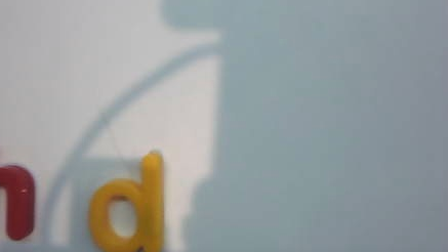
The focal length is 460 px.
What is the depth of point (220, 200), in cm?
14.8
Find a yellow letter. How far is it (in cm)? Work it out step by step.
Position in the image: (146, 196)
Endpoints: (90, 204), (163, 204)
Apparent size = 163 - 90 = 73 px
Physical size ~ 2.3 cm
Distance = focal length * physical size / apparent size = 460 * 2.3 / 73 = 14.5 cm
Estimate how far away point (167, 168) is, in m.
0.149
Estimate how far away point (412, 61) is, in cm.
13.8
